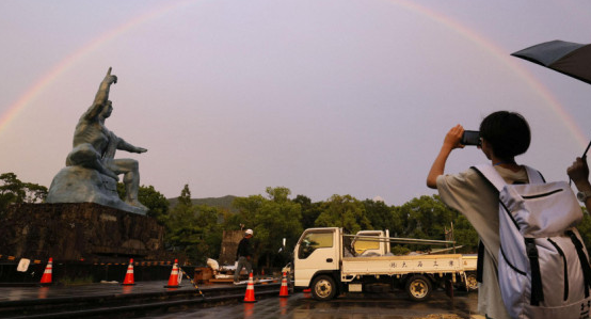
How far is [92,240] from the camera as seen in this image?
17246mm

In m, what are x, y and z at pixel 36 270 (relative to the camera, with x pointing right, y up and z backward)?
(-9.01, -3.95, -14.56)

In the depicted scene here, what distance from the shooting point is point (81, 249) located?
55.0 feet

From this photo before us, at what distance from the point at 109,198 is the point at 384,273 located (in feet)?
48.5

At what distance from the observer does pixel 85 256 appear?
16757 millimetres

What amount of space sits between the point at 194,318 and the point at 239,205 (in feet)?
146

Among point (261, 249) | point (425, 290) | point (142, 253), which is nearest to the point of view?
point (425, 290)

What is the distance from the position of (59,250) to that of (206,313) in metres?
10.5

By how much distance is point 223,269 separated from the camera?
59.5 feet

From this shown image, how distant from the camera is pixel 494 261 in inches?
66.3

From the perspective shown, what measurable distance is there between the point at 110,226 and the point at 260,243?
30.8 m

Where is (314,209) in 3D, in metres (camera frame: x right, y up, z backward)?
(3.50, -8.87, -67.35)

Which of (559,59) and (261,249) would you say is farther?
(261,249)

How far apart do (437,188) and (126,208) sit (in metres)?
21.0

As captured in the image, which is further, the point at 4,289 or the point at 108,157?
the point at 108,157

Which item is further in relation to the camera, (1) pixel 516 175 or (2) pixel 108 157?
(2) pixel 108 157

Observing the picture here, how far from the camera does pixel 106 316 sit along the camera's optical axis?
7.70m

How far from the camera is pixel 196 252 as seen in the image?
5252 cm

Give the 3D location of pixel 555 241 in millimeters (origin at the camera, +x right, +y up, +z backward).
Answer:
(1061, -334, -1442)

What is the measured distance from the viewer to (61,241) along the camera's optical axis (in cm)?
1645

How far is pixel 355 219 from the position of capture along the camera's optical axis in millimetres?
55259

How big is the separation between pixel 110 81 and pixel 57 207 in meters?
6.74

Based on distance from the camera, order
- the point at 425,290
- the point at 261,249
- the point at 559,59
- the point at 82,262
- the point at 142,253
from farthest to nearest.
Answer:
1. the point at 261,249
2. the point at 142,253
3. the point at 82,262
4. the point at 425,290
5. the point at 559,59
